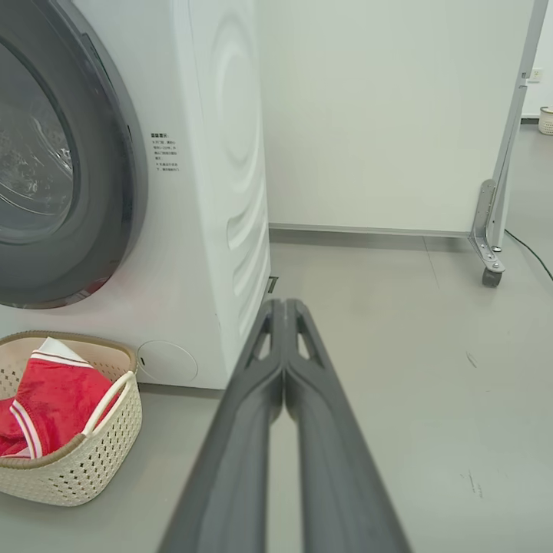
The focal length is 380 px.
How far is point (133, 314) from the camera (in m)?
0.58
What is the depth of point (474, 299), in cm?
88.8
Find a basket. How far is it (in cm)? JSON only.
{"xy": [62, 478], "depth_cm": 46.7}
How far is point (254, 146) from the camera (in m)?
0.77
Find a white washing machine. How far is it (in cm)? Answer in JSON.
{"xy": [41, 124], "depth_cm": 46.0}
